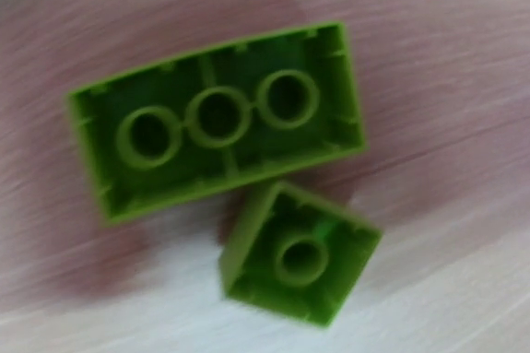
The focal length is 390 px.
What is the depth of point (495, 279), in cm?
14.6
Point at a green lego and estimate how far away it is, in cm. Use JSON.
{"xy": [181, 129], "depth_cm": 8.3}
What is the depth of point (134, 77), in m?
0.078
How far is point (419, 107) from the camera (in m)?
0.115
